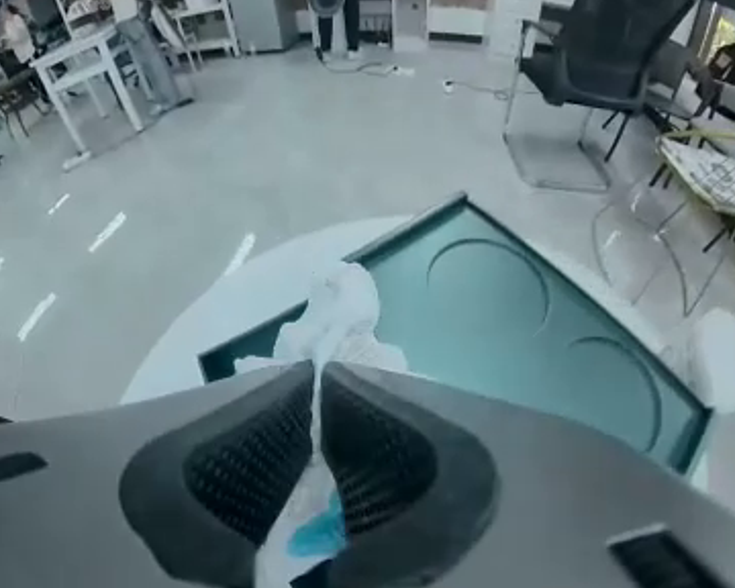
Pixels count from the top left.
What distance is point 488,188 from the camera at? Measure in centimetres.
144.3 cm
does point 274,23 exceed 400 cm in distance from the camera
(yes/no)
No
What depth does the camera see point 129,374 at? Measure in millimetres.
970 mm
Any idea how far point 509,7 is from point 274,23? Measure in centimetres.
242.1 cm
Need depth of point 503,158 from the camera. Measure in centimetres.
156.5 cm
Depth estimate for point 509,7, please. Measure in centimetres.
193.4 cm
